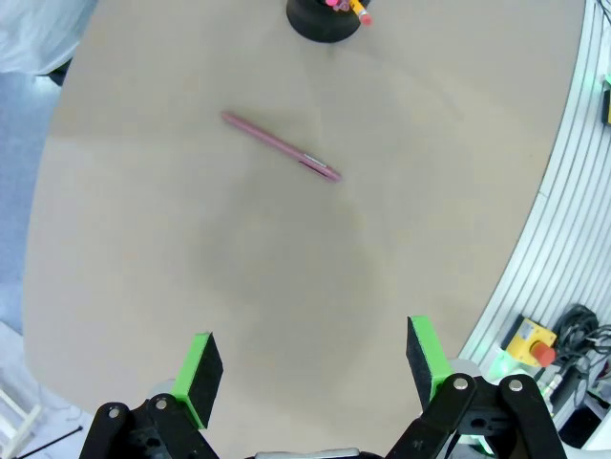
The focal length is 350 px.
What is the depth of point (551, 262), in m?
0.544
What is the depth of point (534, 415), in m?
0.072
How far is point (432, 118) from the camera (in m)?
0.352
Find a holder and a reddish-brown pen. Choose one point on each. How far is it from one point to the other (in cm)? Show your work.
Holder: at (324, 17), depth ≈ 26.1 cm
Reddish-brown pen: at (282, 145), depth ≈ 35.0 cm
Offset in the image plane ≈ 10.5 cm
Depth offset = 35.0 - 26.1 = 8.9 cm
Distance = √(offset in the image plane² + depth offset²) = √(10.5² + 8.9²) = 13.8 cm
